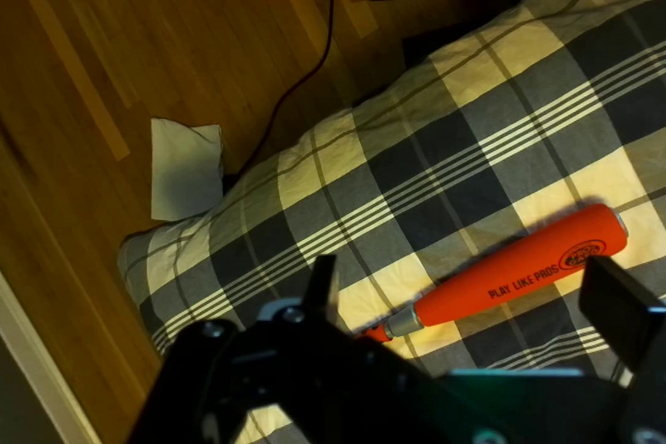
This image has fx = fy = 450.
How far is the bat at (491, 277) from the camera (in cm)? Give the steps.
Physical span ≈ 6.7 cm
Edge pixels: (482, 258), (503, 303)
Apparent span = √((503 − 482)² + (303 − 258)²) = 50 px
Depth = focal length × physical span / apparent span = 450 × 6.7 / 50 = 60.3 cm
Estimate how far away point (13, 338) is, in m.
1.644
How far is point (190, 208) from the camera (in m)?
1.459
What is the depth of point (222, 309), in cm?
77.2
